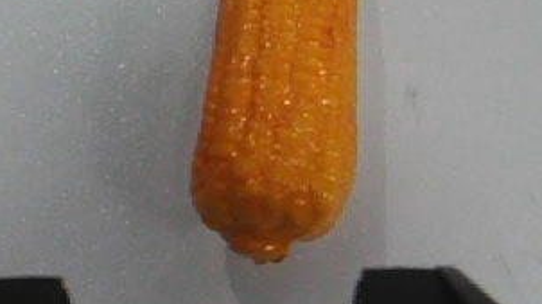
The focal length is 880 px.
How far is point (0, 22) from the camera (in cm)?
30.2
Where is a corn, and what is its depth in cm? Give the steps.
Pixel: (275, 157)
Edges: (218, 33), (357, 54)
Size in the image = sqrt((357 - 218)^2 + (54 - 33)^2) = 141 px
Physical size ≈ 4.0 cm
Depth = focal length * physical size / size in the image = 880 * 4.0 / 141 = 25.0 cm
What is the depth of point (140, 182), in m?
0.28
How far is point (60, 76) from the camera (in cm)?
29.5
